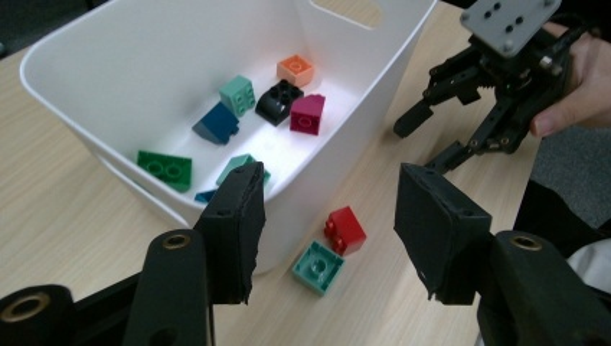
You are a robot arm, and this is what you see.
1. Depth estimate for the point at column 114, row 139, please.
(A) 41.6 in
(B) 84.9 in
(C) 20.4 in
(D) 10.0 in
D
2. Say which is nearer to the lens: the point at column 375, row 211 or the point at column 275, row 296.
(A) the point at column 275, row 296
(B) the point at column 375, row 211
A
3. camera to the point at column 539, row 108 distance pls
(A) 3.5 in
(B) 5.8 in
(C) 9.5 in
C
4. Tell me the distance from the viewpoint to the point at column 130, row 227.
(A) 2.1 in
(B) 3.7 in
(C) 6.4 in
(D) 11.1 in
D
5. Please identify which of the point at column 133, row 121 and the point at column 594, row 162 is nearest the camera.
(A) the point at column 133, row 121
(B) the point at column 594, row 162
A
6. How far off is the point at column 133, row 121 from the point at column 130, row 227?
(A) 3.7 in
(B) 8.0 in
A
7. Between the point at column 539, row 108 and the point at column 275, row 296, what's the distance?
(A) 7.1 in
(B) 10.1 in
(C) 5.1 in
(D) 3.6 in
B
